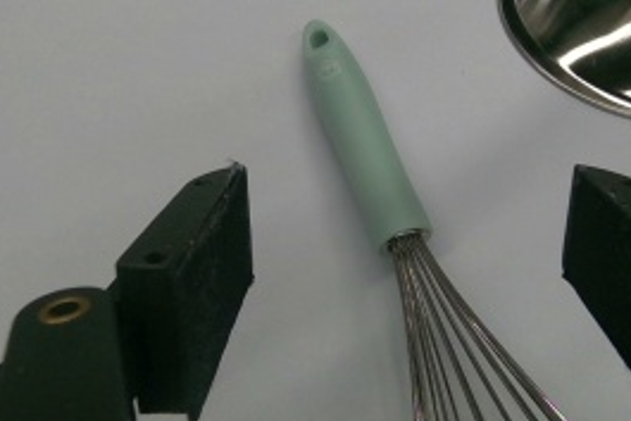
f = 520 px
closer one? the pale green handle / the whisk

The whisk

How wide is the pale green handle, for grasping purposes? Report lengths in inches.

0.8 in

